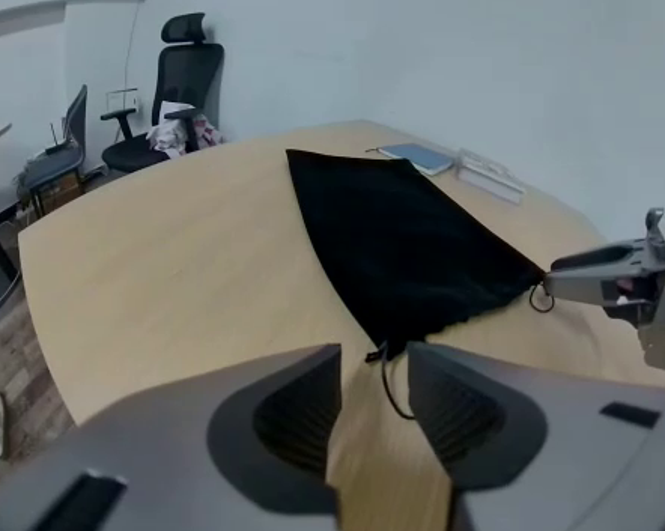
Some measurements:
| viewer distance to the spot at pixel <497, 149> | 63.0 centimeters |
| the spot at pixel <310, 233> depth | 22.3 centimeters |
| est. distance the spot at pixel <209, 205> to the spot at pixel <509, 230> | 44.3 centimeters |
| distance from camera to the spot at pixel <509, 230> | 31.0 centimeters |
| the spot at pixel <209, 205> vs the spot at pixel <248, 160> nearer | the spot at pixel <209, 205> |
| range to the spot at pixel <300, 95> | 90.1 centimeters |
